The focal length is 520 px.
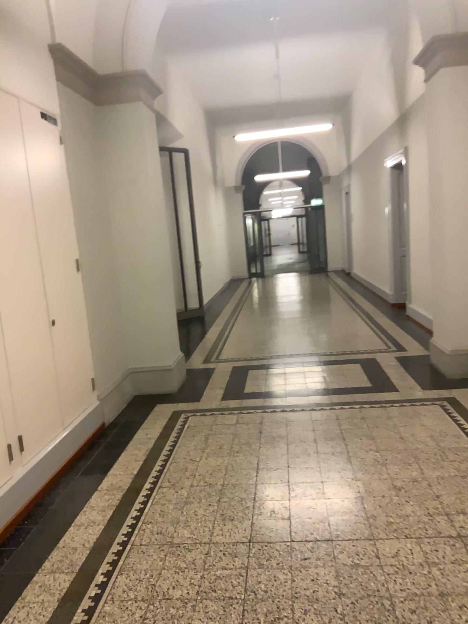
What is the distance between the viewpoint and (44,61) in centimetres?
363

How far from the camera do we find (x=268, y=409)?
4.45 metres

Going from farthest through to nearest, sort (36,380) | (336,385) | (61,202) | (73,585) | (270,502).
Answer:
(336,385), (61,202), (36,380), (270,502), (73,585)

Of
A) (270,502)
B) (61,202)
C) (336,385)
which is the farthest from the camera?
(336,385)

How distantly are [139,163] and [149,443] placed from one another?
103 inches

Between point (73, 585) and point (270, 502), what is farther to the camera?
point (270, 502)

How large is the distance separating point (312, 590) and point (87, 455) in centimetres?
207

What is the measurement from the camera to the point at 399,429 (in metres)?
3.80

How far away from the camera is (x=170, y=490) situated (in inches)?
124

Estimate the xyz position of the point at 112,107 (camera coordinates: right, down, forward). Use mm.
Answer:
(-1093, -1790, 4719)

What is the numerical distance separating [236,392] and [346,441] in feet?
4.84

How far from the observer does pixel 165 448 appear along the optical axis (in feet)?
12.4

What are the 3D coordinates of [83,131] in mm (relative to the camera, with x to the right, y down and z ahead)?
(-1262, -1459, 4387)

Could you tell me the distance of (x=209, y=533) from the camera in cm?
266

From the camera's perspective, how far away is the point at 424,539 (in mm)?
2494

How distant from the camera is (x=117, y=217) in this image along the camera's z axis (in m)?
4.85

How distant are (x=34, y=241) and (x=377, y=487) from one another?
2.58 meters

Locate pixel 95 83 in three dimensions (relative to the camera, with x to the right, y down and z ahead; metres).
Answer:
(-1.23, -1.98, 4.64)

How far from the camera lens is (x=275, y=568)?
2355 millimetres

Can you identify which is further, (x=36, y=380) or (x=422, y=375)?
(x=422, y=375)

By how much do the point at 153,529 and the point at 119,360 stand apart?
2419 mm

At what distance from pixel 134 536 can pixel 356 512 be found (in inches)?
45.9
